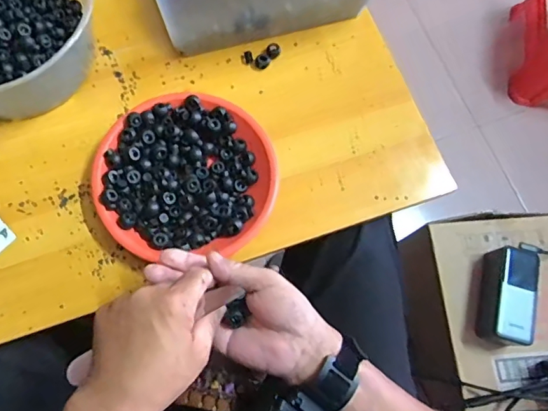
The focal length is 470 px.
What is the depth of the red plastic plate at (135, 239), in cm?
52.7
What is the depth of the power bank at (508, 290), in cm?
68.1
